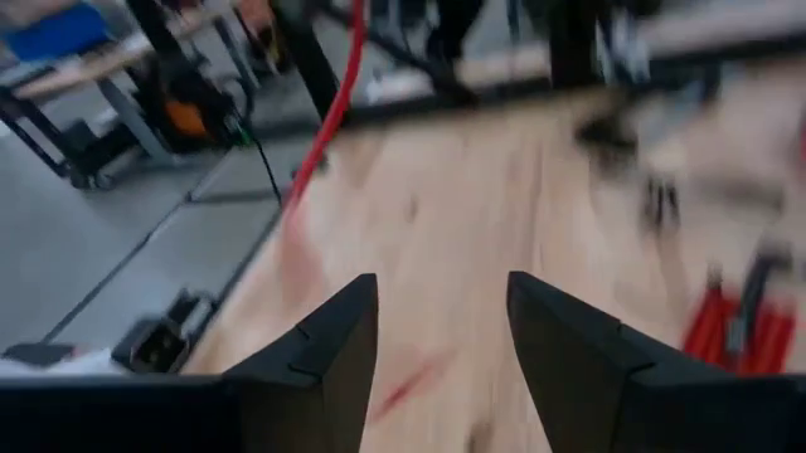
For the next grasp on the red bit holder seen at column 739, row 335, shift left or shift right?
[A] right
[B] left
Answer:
A
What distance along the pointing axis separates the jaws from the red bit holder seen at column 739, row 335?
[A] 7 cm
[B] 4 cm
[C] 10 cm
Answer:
C
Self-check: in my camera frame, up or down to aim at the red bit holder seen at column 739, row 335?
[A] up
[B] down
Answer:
B
